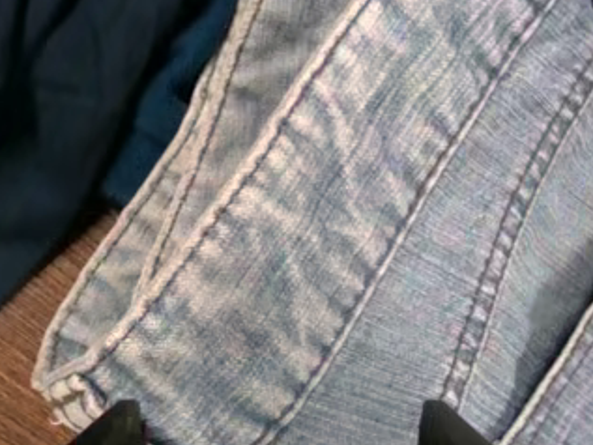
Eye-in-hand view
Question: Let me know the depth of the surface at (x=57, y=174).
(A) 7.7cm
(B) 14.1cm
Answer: (B) 14.1cm

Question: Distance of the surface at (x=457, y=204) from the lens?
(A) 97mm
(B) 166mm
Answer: (B) 166mm

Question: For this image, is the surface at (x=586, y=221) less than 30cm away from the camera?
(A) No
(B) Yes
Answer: (B) Yes

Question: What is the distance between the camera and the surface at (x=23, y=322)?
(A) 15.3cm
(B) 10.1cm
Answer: (A) 15.3cm

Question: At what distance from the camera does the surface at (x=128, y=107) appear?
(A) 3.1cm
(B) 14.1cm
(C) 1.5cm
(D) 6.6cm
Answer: (B) 14.1cm

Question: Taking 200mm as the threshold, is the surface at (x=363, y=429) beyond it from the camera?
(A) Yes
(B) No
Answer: (B) No

